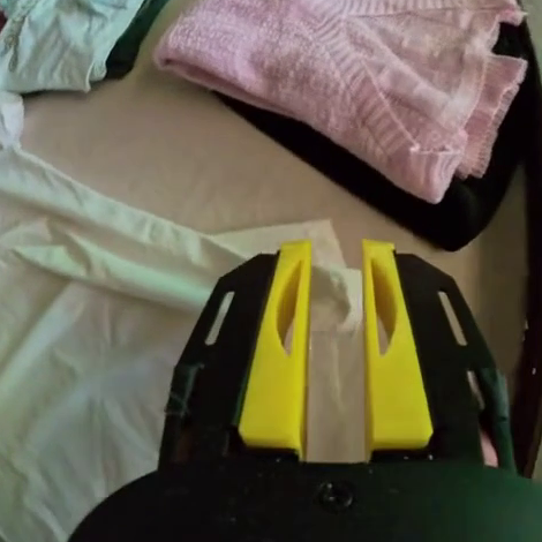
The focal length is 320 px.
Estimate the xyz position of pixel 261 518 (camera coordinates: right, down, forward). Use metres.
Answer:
(-0.003, 0.040, 0.045)

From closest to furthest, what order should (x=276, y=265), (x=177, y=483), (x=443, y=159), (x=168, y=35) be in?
(x=177, y=483) < (x=276, y=265) < (x=443, y=159) < (x=168, y=35)

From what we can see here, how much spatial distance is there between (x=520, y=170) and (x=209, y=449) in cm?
31.3

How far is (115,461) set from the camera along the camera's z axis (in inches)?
10.22

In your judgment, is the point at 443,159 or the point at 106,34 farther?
the point at 106,34

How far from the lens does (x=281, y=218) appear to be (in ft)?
0.87

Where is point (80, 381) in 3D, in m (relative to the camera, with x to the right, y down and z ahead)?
(-0.186, 0.104, 0.279)

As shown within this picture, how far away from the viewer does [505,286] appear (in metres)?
0.22

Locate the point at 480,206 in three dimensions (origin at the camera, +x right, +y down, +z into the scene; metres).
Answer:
(0.158, -0.048, 0.208)

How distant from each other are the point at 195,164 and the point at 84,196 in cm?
13.0

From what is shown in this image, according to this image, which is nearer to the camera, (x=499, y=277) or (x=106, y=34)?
(x=499, y=277)

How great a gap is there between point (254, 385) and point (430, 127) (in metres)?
0.22

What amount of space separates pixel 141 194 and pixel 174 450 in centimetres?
27.7

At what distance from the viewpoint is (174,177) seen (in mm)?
292

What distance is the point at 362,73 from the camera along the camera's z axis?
217 millimetres

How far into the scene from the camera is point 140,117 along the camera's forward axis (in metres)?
0.32

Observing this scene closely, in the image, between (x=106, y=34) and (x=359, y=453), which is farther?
(x=106, y=34)

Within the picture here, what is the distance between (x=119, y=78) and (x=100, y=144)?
0.301 feet

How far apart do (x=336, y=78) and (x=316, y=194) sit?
0.313ft

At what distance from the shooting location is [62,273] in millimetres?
302

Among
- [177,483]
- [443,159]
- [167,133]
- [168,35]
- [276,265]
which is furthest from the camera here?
[167,133]

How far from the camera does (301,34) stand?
232 millimetres

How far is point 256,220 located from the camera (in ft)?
0.88
